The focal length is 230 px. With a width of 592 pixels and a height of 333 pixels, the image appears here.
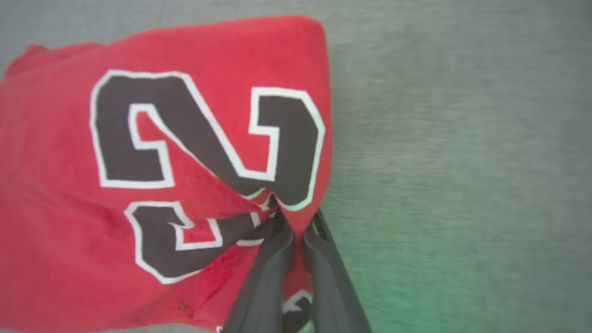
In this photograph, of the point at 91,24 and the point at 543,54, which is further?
the point at 91,24

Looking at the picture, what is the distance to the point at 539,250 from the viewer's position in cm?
9.4

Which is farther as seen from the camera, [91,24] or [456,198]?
[91,24]

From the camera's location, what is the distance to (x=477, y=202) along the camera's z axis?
10.1cm

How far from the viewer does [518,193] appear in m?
0.099

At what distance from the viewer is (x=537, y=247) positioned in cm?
9.4

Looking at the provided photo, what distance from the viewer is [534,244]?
95 mm

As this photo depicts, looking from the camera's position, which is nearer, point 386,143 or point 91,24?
point 386,143

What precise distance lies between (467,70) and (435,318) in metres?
0.118

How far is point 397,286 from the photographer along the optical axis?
0.337 ft

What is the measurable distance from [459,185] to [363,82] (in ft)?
0.223

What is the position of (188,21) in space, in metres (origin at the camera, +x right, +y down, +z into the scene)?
(-0.069, -0.094, 0.145)

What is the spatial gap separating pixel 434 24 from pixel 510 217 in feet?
0.332

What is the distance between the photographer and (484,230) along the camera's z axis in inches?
3.90

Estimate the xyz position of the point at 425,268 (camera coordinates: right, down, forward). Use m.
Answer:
(0.059, 0.046, 0.102)

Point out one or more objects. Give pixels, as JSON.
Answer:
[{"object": "garment", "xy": [51, 194]}]

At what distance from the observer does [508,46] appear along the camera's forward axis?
109 mm
